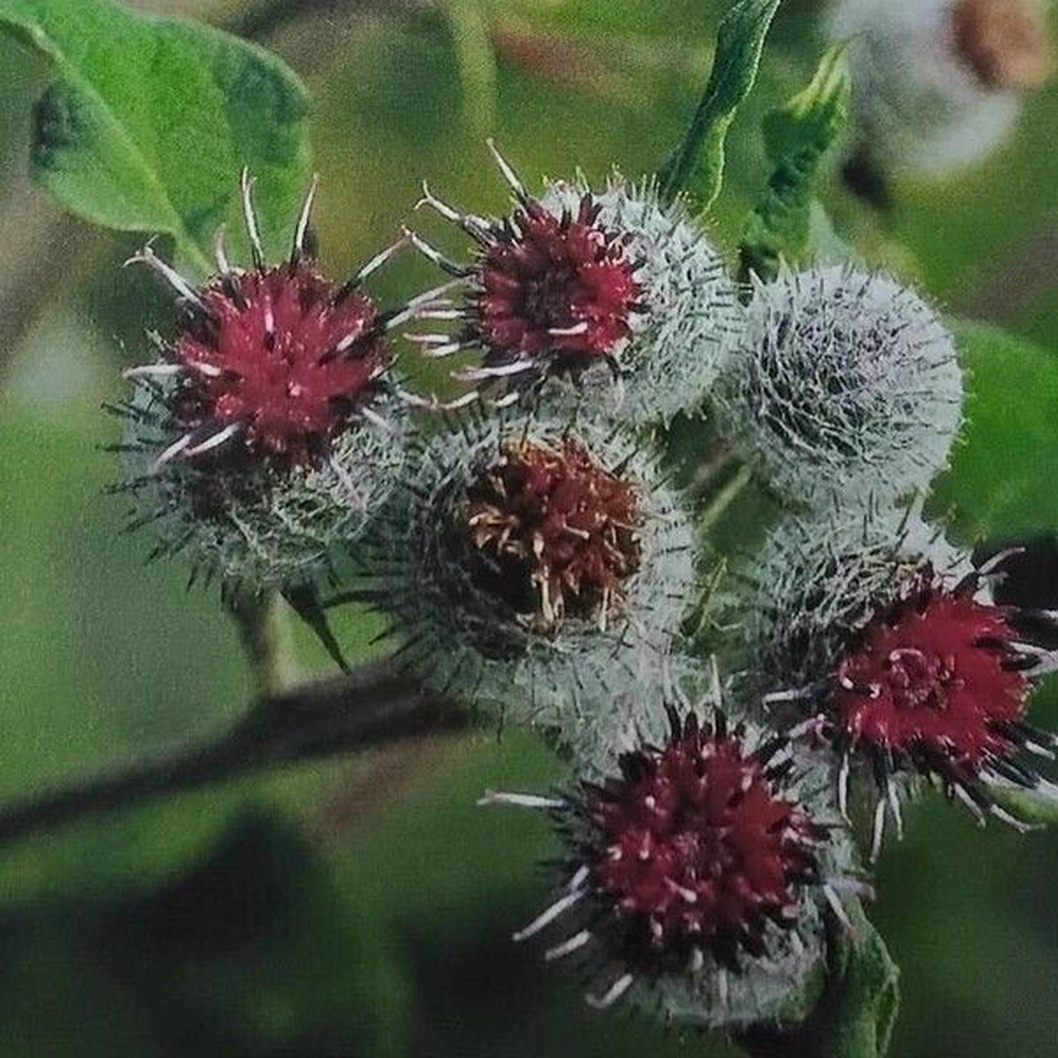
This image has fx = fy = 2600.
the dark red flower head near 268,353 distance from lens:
185 millimetres
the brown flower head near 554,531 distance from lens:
178 millimetres
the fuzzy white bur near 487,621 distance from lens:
183 millimetres
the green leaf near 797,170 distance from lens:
211 millimetres
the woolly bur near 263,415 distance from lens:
184 millimetres
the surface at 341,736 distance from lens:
227 millimetres
